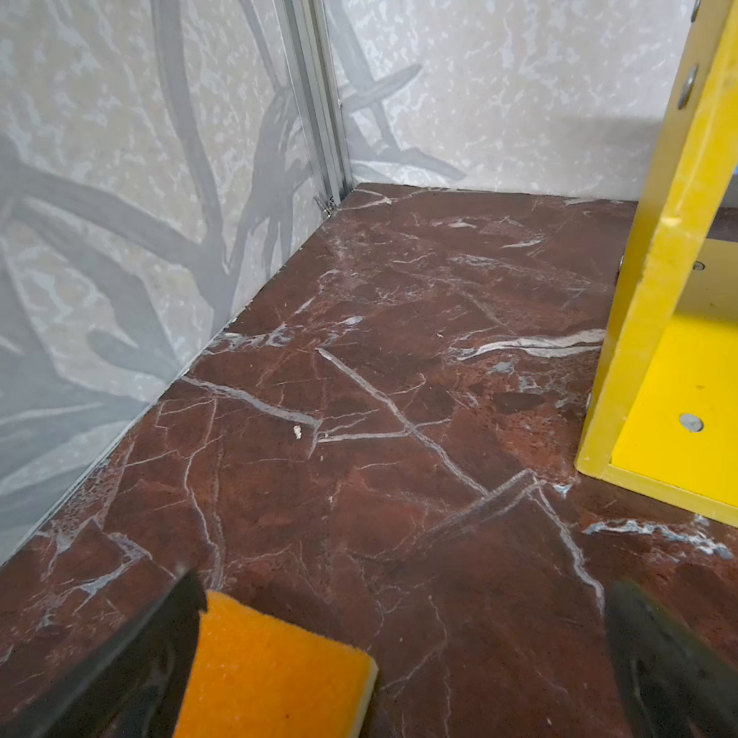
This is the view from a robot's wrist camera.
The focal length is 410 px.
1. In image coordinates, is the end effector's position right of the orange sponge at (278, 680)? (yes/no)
Yes
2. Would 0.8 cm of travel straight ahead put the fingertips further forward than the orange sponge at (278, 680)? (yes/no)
No
